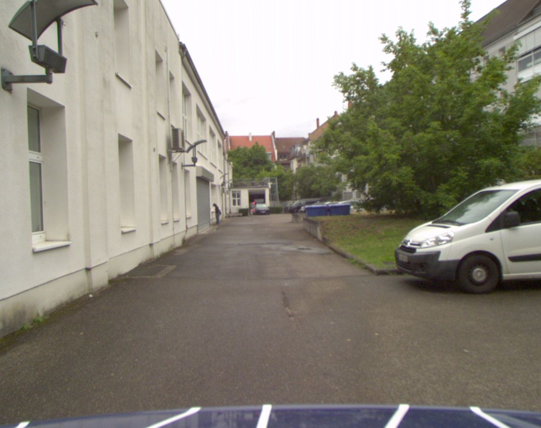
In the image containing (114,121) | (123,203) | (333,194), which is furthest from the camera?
(333,194)

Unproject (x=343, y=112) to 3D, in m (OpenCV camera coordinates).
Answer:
(3.33, -4.71, 18.67)

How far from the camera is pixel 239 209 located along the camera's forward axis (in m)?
58.2

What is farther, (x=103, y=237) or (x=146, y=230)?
(x=146, y=230)

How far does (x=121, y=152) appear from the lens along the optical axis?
33.9ft

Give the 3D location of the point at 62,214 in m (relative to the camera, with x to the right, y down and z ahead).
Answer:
(-3.45, 0.00, 6.65)

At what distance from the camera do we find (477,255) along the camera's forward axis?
21.6ft

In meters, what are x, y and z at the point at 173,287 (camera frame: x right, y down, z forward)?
(-2.04, 1.53, 8.47)

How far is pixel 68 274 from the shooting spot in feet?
22.1

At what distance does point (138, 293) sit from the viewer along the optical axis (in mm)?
8080

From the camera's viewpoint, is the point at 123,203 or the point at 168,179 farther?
the point at 168,179

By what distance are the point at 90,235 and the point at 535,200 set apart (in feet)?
25.4

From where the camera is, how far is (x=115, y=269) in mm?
8882

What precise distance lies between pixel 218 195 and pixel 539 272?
29398 millimetres

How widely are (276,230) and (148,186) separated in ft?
42.6

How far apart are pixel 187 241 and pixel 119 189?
804 cm

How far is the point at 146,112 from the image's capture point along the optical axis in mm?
11610

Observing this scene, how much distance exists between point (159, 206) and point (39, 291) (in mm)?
7073

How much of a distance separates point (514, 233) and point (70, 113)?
7.66m

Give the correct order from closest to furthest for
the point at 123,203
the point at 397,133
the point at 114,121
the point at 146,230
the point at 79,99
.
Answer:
the point at 79,99, the point at 114,121, the point at 123,203, the point at 146,230, the point at 397,133

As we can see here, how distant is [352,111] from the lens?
17.3 metres

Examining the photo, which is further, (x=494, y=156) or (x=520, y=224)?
(x=494, y=156)

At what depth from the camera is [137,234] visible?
34.5ft
